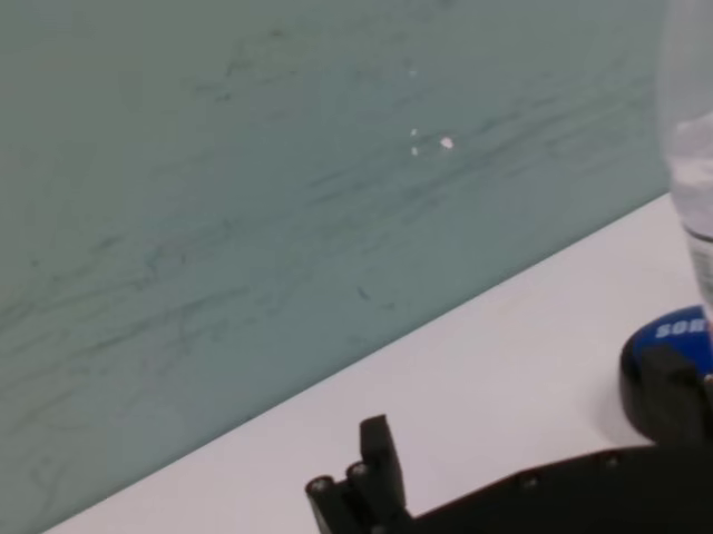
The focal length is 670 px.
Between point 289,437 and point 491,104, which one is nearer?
point 289,437

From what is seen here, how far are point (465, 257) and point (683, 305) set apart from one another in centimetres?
16.8

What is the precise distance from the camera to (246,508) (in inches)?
15.82

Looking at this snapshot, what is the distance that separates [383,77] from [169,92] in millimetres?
148

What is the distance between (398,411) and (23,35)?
0.323 metres

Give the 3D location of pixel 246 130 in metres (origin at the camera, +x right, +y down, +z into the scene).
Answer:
(-0.080, -0.101, 0.455)

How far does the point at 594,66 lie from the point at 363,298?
10.17 inches

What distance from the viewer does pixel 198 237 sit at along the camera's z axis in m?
0.461

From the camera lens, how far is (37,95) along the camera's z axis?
410 mm

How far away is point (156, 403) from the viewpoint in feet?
1.562

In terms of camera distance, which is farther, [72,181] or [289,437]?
[289,437]

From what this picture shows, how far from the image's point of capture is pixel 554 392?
0.386 m

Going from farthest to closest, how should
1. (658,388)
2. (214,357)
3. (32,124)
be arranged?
(214,357) > (32,124) > (658,388)

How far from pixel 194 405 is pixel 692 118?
388mm

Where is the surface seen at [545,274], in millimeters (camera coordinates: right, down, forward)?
(142, -4, 528)

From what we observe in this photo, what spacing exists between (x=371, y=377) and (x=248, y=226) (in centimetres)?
14.0

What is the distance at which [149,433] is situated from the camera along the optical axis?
0.480 metres

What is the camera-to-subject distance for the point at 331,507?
0.526 ft

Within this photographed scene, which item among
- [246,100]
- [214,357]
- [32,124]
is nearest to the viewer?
[32,124]

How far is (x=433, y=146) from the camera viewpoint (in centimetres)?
50.3

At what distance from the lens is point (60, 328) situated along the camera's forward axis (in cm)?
44.4

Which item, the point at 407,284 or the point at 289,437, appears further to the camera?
the point at 407,284

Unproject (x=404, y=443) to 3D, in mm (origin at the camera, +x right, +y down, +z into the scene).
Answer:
(24, 97, 398)
